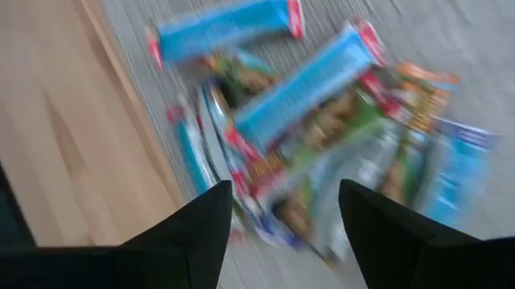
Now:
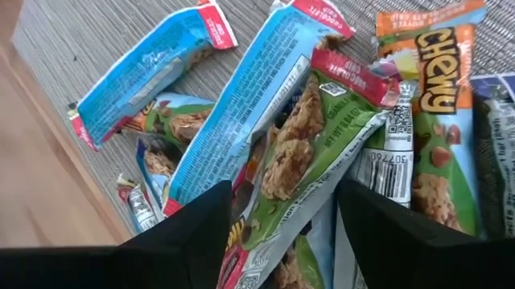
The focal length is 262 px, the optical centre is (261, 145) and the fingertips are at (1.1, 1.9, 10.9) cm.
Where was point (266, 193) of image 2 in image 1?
[310, 144]
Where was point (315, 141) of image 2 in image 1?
[348, 123]
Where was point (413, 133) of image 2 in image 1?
[398, 136]
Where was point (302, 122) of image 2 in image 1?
[344, 111]
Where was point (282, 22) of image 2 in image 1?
[349, 42]
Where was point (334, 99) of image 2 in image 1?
[365, 104]
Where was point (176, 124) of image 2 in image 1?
[245, 77]
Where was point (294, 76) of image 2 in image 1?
[344, 80]
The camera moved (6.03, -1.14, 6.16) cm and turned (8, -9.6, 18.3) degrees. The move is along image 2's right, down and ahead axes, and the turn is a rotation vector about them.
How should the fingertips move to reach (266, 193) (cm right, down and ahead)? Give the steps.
Match in image 1: (310, 144)
Lens distortion: small
Without the rotation = (310, 144) rotated by (-8, 9.6, -18.3) degrees = (360, 158)
Disparity in x = 360 - 266 = 94 px
Pixels from centre = 360 - 261 = 99 px
Depth = (focal length * move right - pixels from centre * move ahead) / disparity = (262 * 6.03 - 99 * 6.16) / 94 = (1579.86 - 609.84) / 94 = 970.02 / 94 = 10.3 cm
Right of the camera = (x - centre x) * depth / focal length = (266 - 261) * 10.3 / 262 = 0.2 cm
Down from the camera = (y - centre y) * depth / focal length = (193 - 145) * 10.3 / 262 = 1.9 cm
Offset = (right, down, depth) - fingertips = (0.2, 1.9, 10.3) - (1.1, 1.9, 10.9) = (-0.9, 0.0, -0.6) cm
Between the fingers? yes
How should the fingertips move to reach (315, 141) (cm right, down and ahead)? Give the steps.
Match in image 1: (348, 123)
Lens distortion: small
Without the rotation = (348, 123) rotated by (-8, 9.6, -18.3) degrees = (392, 124)
Disparity in x = 392 - 315 = 77 px
Pixels from centre = 392 - 261 = 131 px
Depth = (focal length * move right - pixels from centre * move ahead) / disparity = (262 * 6.03 - 131 * 6.16) / 77 = (1579.86 - 806.96) / 77 = 772.9 / 77 = 10.0 cm
Right of the camera = (x - centre x) * depth / focal length = (315 - 261) * 10.0 / 262 = 2.1 cm
Down from the camera = (y - centre y) * depth / focal length = (141 - 145) * 10.0 / 262 = -0.2 cm
Offset = (right, down, depth) - fingertips = (2.1, -0.2, 10.0) - (1.1, 1.9, 10.9) = (1.0, -2.1, -0.9) cm
Between the fingers? no
